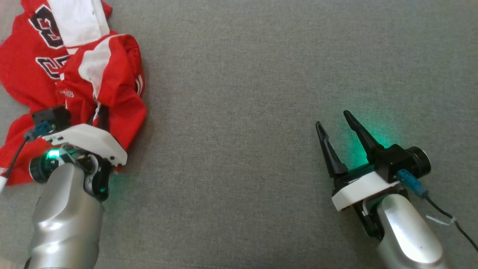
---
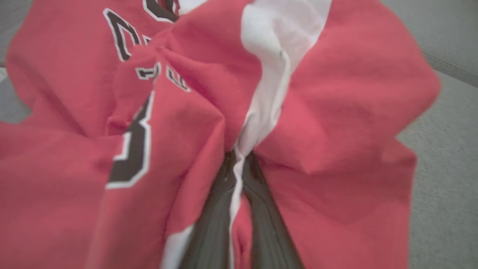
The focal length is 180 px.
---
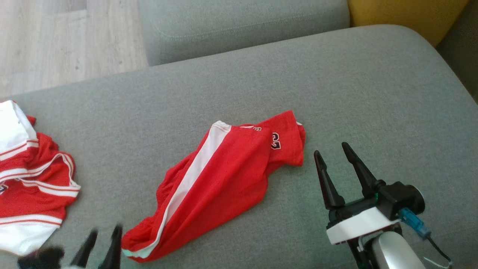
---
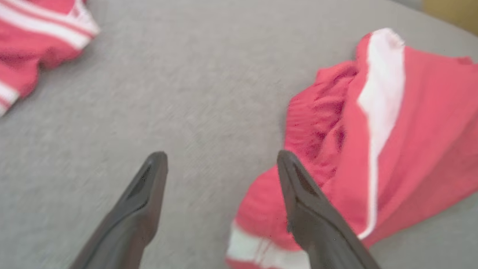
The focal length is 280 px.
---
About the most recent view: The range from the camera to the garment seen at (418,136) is twenty-one centimetres.
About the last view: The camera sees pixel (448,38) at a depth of forty-eight centimetres.
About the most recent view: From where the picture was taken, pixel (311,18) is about thirty-one centimetres away.
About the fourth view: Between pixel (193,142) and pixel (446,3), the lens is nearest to pixel (193,142).
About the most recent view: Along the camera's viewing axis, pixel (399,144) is nineteen centimetres out.
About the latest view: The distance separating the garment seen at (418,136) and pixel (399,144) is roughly three centimetres.
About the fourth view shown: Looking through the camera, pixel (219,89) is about twenty-one centimetres away.
